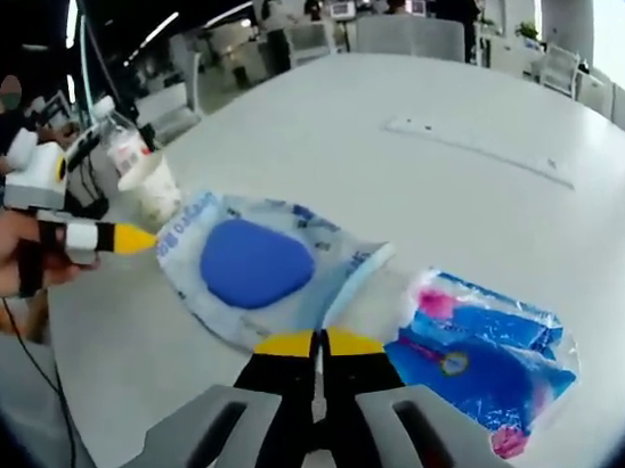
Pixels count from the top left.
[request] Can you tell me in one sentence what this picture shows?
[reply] A gripper reaches over a white table holding some printed packaging and a shiny packet, with a cup, a bottle and another hand-held gripper to the left and an office-like room behind.
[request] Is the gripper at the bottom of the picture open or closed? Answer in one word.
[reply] Closed
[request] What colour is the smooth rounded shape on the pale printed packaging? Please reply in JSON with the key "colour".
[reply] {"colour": "blue"}
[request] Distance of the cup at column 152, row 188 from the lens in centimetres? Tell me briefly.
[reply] Estimated at 20.3 centimetres.
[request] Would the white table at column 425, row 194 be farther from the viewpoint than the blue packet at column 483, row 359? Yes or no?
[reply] Yes.
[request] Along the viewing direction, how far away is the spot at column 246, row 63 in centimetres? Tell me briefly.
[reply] Depth: 329.1 centimetres.
